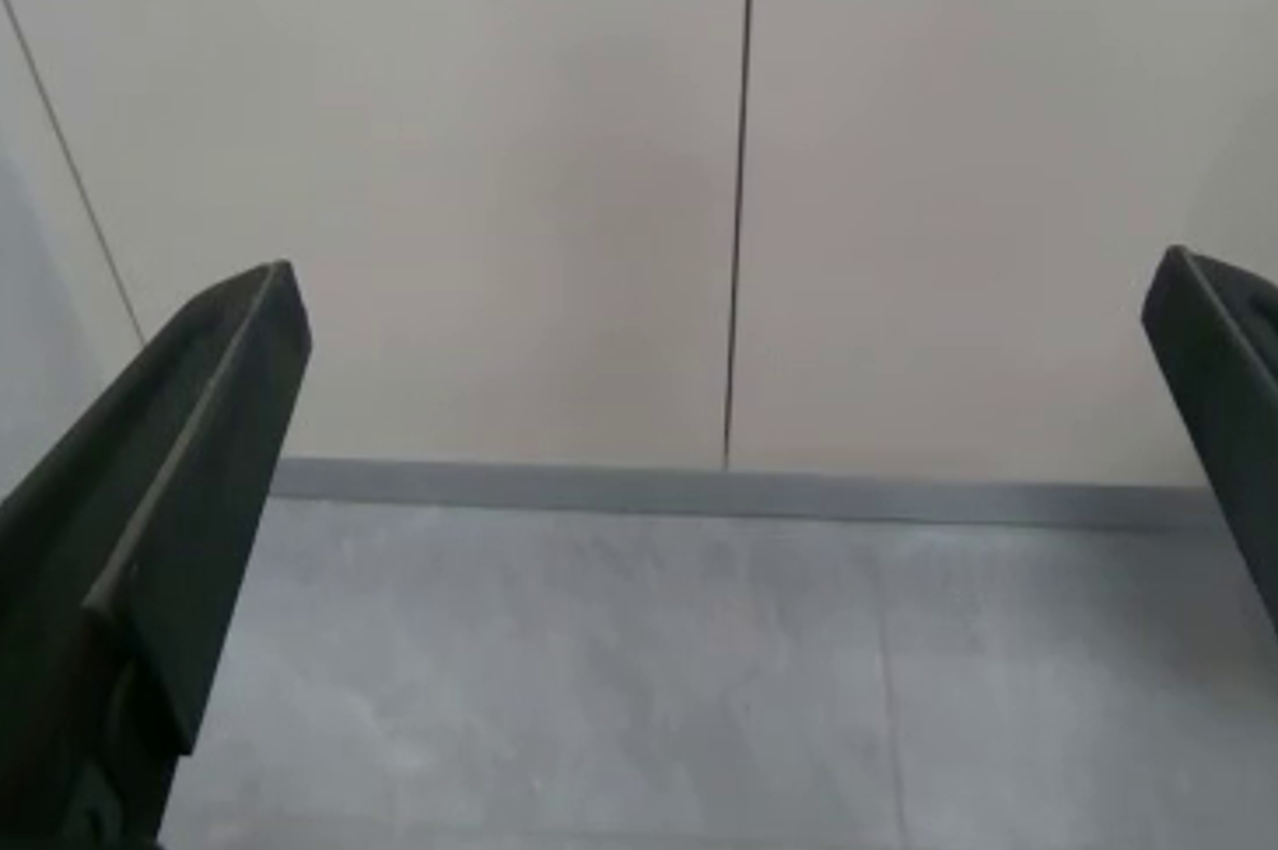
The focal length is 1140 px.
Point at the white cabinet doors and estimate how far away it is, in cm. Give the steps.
Position in the image: (407, 50)
Endpoints: (47, 85), (737, 85)
Size in the image = 737 - 47 = 690 px
Physical size ≈ 40.8 cm
Distance from the camera = focal length × physical size / size in the image = 1140 × 40.8 / 690 = 67.4 cm
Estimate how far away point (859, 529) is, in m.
0.98
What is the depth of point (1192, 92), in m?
0.64
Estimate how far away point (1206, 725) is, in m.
0.86
